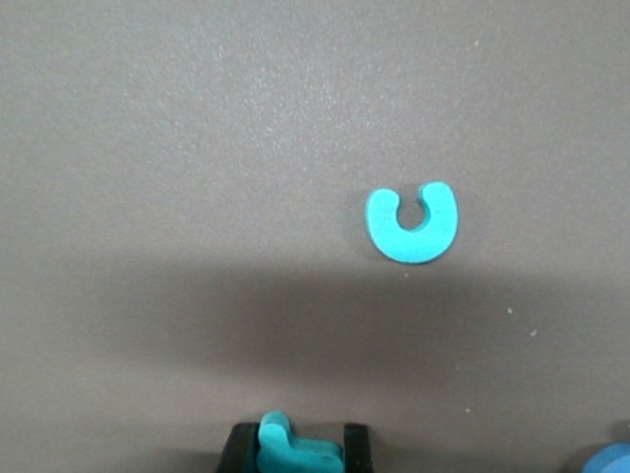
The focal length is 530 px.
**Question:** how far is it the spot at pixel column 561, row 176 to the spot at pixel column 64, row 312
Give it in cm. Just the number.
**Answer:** 14.8

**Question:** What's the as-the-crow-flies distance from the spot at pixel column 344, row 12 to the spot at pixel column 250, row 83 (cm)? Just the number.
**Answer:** 3.3

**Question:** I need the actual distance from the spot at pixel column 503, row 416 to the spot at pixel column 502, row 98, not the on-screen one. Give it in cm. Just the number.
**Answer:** 9.2

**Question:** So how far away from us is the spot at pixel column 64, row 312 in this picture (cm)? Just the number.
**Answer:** 15.4

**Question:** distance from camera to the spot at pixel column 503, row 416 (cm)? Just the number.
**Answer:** 15.3

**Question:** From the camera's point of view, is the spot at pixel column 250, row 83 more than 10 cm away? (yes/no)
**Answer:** Yes.

